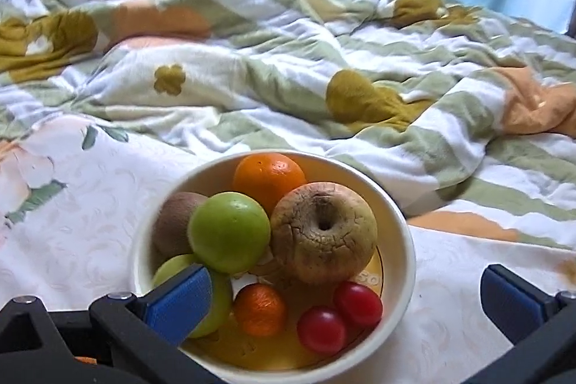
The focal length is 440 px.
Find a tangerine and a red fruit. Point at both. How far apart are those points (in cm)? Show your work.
Tangerine: at (259, 309), depth ≈ 25.6 cm
Red fruit: at (358, 304), depth ≈ 26.4 cm
Offset across the image ≈ 6.0 cm
Depth offset = 26.4 − 25.6 = 0.8 cm
Straight-line distance = √(offset across the image² + depth offset²) = √(6.0² + 0.8²) = 6.1 cm
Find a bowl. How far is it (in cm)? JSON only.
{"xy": [393, 256], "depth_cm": 30.7}
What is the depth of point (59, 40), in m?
0.848
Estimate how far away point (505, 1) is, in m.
1.315
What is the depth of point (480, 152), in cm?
69.2
